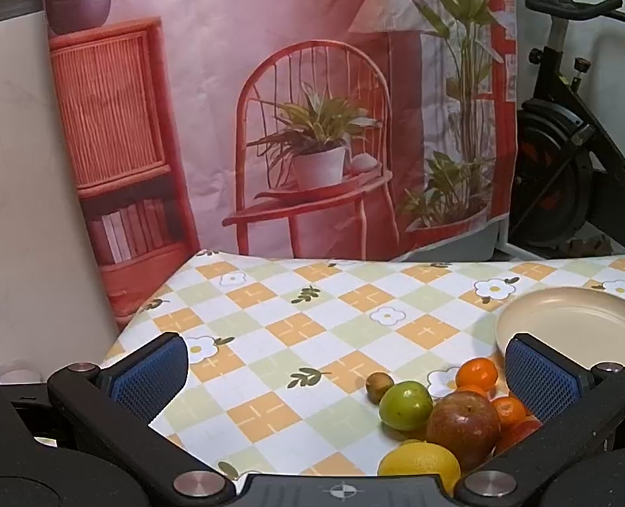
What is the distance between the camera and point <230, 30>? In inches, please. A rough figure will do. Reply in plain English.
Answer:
The depth of point <230, 30> is 36 inches.
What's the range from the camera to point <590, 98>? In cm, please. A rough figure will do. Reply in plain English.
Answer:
From the lens, point <590, 98> is about 152 centimeters away.
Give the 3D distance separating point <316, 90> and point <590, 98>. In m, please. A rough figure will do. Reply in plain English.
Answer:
The vector from point <316, 90> to point <590, 98> has a length of 1.12 meters.
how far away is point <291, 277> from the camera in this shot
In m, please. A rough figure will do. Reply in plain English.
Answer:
Point <291, 277> lies at roughly 0.73 meters from the camera.
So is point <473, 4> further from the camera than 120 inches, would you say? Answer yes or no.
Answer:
no
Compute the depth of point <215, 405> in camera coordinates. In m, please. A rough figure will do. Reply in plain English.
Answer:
Looking through the camera, point <215, 405> is about 0.49 meters away.
